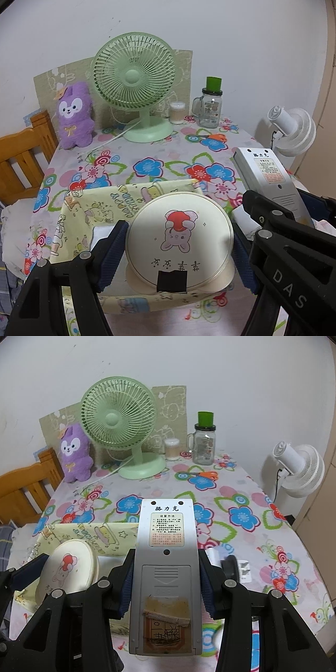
**Question:** Can you estimate how far the round cream case at (178, 240) is from the yellow cartoon-print fabric box at (100, 207)? (in m) Answer in a sentence.
**Answer:** The segment joining the yellow cartoon-print fabric box at (100, 207) and the round cream case at (178, 240) has a length of 0.168 meters.

**Question:** Range to the round cream case at (178, 240)? (in m) Answer in a sentence.
**Answer:** From the lens, the round cream case at (178, 240) is about 0.096 meters away.

**Question:** Next: depth of the spot at (79, 165) minus depth of the yellow cartoon-print fabric box at (100, 207). (in m) Answer in a sentence.
**Answer:** From the camera, the spot at (79, 165) is more distant than the yellow cartoon-print fabric box at (100, 207) by 0.190 meters.

**Question:** What's nearer the camera in this picture, the spot at (279, 225) or the spot at (282, 137)? Answer in a sentence.
**Answer:** In this photo, of the spot at (279, 225) and the spot at (282, 137), the one closer to the camera is the spot at (279, 225).

